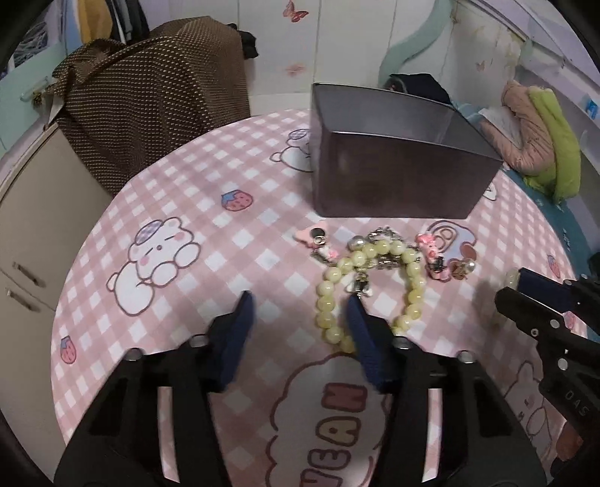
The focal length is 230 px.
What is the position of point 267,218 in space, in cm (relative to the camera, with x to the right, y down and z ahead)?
(-2.3, -1.6, 16.2)

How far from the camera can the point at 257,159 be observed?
0.204m

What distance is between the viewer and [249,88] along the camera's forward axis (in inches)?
40.71

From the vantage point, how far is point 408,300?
126 mm

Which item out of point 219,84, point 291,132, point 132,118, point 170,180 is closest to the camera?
point 170,180

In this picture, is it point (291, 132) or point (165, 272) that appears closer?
point (165, 272)

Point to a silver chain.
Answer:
[380,233]

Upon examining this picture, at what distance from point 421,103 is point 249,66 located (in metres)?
1.157

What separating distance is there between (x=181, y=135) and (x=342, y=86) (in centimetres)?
46.5

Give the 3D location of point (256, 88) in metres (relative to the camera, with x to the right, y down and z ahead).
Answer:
(-0.242, -0.835, 1.042)

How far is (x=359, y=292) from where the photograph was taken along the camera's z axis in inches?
5.12

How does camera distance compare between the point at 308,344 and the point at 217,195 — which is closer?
the point at 308,344

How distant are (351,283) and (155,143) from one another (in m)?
0.607

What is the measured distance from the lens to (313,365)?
0.107m

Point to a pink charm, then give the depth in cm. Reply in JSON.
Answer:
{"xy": [319, 240], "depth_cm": 14.7}

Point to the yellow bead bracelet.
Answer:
[375, 285]

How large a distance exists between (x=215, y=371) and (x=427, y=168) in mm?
153

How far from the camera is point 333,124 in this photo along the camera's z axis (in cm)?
19.4

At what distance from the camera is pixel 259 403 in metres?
0.094

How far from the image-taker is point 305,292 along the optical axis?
0.431ft
